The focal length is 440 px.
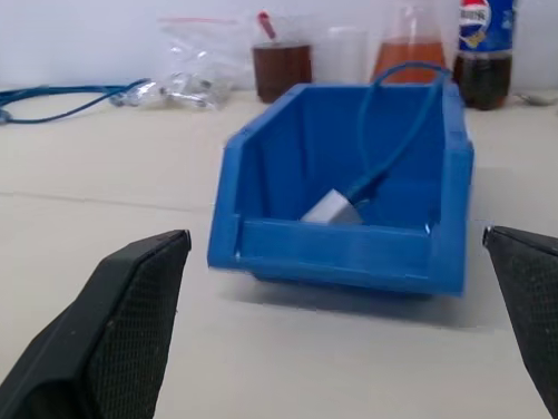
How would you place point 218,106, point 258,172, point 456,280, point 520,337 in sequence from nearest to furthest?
1. point 520,337
2. point 456,280
3. point 258,172
4. point 218,106

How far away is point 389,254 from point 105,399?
0.159 meters

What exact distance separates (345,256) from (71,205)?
0.264 meters

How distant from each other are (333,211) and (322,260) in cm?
5.3

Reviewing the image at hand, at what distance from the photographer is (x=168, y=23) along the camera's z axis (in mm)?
700

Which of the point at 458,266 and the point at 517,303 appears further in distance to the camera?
the point at 458,266

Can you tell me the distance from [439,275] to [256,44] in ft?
1.663

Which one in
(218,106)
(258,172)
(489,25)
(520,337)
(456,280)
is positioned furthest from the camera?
(218,106)

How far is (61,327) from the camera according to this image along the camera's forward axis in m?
0.064

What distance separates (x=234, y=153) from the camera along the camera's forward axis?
0.790 ft

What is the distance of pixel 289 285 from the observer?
244 millimetres

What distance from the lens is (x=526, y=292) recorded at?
84 millimetres

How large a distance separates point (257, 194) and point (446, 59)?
1.452 feet

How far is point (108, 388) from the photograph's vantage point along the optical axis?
0.063 m

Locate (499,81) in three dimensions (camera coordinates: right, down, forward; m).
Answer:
(0.267, -0.154, 0.518)

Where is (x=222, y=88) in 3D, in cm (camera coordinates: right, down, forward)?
(-8.4, -17.9, 65.0)

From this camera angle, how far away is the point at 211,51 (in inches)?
27.36

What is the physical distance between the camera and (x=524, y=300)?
3.35 inches

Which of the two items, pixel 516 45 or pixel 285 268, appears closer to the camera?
pixel 285 268

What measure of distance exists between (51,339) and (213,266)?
0.536 feet

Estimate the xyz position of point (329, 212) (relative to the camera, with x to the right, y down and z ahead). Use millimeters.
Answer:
(30, 2, 259)

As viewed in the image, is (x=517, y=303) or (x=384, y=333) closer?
(x=517, y=303)

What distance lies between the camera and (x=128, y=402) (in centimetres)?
6.9
